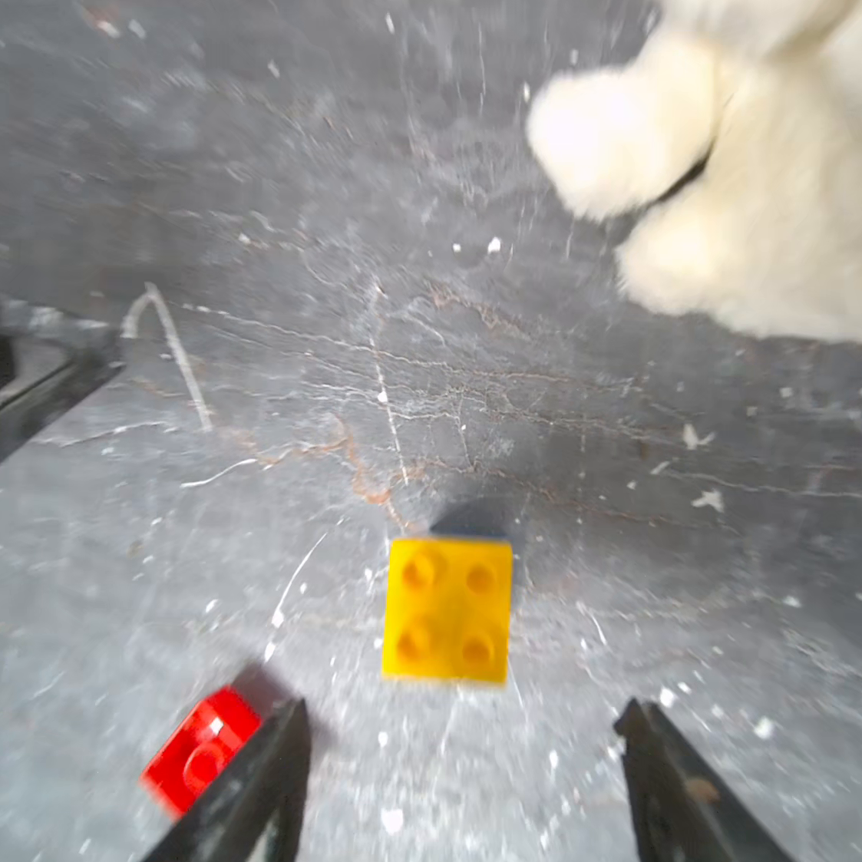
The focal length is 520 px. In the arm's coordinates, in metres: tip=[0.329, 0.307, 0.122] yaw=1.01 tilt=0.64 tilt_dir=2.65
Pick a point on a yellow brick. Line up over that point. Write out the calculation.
Yellow brick: pixel (449, 612)
Spot straight below the gripper: (483, 674)
Error right in the image ≈ -0.009 m
Error up in the image ≈ 0.014 m
Image right, in the arm's axes = (cos(yaw), sin(yaw)) = (cos(1.01), sin(1.01)) = (0.532, 0.847)
Image up, in the arm's axes = (-sin(yaw), cos(yaw)) = (-0.847, 0.532)
Move = error right · image right + error up · image up = -0.009 · (0.532, 0.847) + 0.014 · (-0.847, 0.532) = (-0.017, 0.000) m
Target = tip + move = (0.329, 0.307) + (-0.017, 0.000) = (0.312, 0.307) m
Length of the move = √((-0.017)² + 0.000²) = 0.017 m
Already lined up (within 0.02 m)? 0.017 < 0.02, so yes
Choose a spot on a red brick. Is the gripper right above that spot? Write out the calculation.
Red brick: pixel (199, 749)
Spot straight below the gripper: (483, 674)
Error right in the image ≈ -0.103 m
Error up in the image ≈ -0.040 m
Image right, in the arm's axes = (cos(yaw), sin(yaw)) = (cos(1.01), sin(1.01)) = (0.532, 0.847)
Image up, in the arm's axes = (-sin(yaw), cos(yaw)) = (-0.847, 0.532)
Move = error right · image right + error up · image up = -0.103 · (0.532, 0.847) + (-0.040) · (-0.847, 0.532) = (-0.021, -0.109) m
Target = tip + move = (0.329, 0.307) + (-0.021, -0.109) = (0.308, 0.198) m
Length of the move = √((-0.021)² + (-0.109)²) = 0.111 m
Lined up (within 0.02 m)? 0.111 ≥ 0.02, so no
